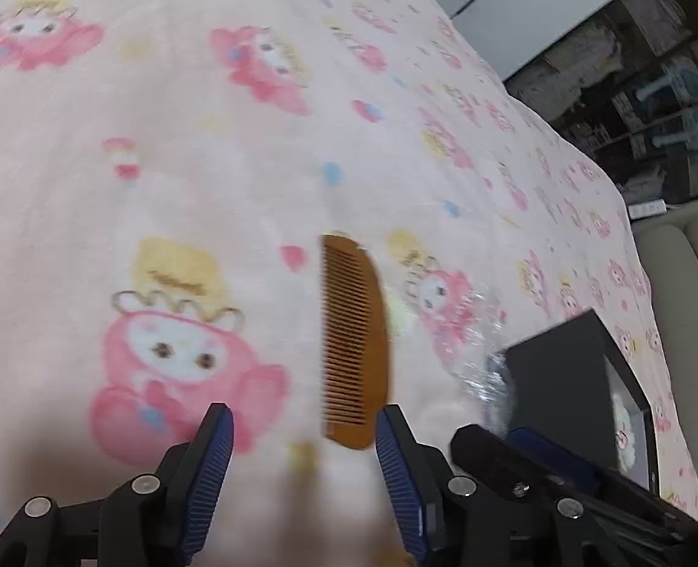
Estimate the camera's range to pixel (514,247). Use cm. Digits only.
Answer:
41.0
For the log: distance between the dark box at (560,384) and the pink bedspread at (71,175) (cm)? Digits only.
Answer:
33.0
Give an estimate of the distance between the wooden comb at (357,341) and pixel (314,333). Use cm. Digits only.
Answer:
2.9
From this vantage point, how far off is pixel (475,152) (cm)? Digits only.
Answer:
46.0
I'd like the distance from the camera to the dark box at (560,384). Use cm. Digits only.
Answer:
24.8
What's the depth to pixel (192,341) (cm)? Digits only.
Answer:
14.2
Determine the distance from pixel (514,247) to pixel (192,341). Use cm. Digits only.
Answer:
37.6
